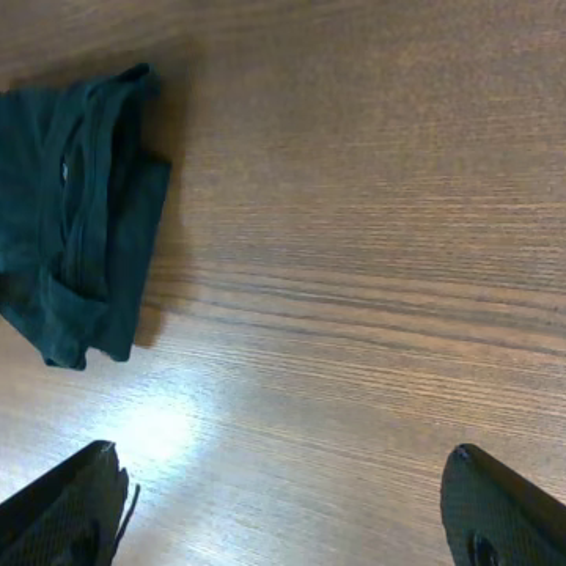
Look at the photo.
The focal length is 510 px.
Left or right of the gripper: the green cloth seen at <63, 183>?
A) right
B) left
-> B)
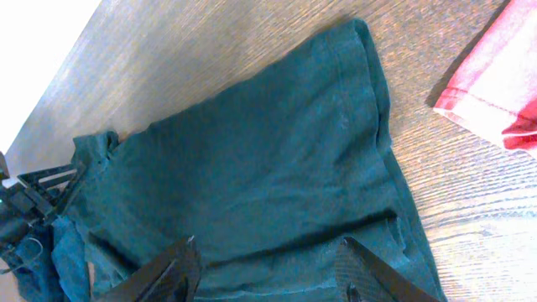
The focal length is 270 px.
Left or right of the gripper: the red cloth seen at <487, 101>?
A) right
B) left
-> A)
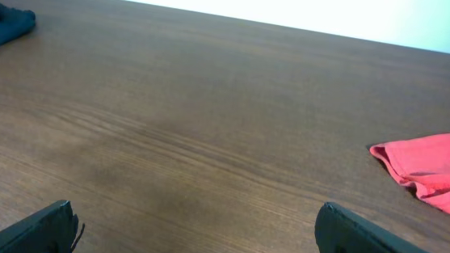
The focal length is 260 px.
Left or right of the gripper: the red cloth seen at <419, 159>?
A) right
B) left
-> A)
